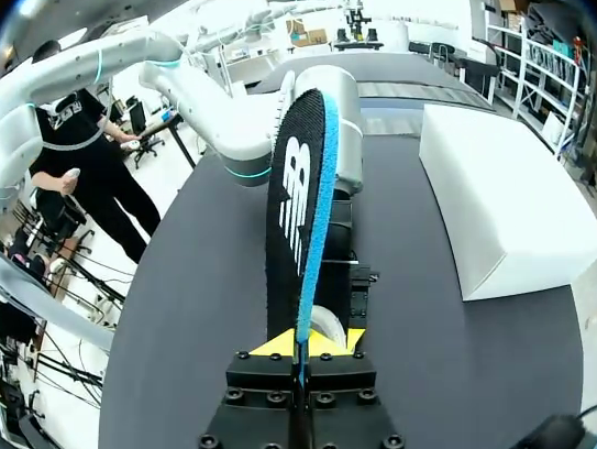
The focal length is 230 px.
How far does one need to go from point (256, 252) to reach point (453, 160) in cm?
37.7

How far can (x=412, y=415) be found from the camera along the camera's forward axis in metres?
0.190

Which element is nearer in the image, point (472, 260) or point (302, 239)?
point (302, 239)

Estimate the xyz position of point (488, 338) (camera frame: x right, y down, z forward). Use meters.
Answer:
(0.280, 0.159, 0.221)

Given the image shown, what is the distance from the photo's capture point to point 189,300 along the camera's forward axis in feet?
1.237

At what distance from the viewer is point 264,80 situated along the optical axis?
1.369 metres

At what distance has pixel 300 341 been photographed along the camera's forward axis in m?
0.096

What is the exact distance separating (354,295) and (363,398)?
0.200 metres

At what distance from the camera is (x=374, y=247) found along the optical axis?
1.215 feet

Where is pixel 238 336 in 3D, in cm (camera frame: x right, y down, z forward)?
(-9.4, 17.0, 31.7)

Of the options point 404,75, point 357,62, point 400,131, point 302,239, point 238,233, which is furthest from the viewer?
point 357,62

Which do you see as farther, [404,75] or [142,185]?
[142,185]

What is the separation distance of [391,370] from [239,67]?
14.637 feet

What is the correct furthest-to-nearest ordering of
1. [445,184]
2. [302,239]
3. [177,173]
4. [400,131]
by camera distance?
[177,173] > [400,131] > [445,184] > [302,239]

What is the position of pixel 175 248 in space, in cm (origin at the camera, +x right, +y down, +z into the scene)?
(-28.4, 4.9, 47.8)

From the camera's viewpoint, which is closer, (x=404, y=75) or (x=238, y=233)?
(x=238, y=233)

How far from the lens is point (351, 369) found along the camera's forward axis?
0.232 ft

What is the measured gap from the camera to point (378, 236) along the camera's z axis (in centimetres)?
38.3

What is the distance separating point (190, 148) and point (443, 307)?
3.356m

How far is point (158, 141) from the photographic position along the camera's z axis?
3.387 metres

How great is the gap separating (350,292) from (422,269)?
157mm

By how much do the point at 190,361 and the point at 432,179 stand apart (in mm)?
568

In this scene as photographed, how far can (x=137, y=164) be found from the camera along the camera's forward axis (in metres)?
3.223
